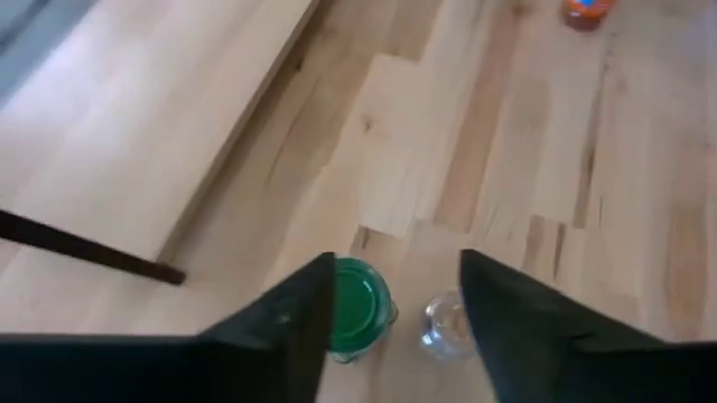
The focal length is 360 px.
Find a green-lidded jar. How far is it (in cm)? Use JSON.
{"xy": [364, 307], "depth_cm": 17.0}
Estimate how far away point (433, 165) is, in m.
0.32
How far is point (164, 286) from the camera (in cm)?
28.4
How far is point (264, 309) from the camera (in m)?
0.07
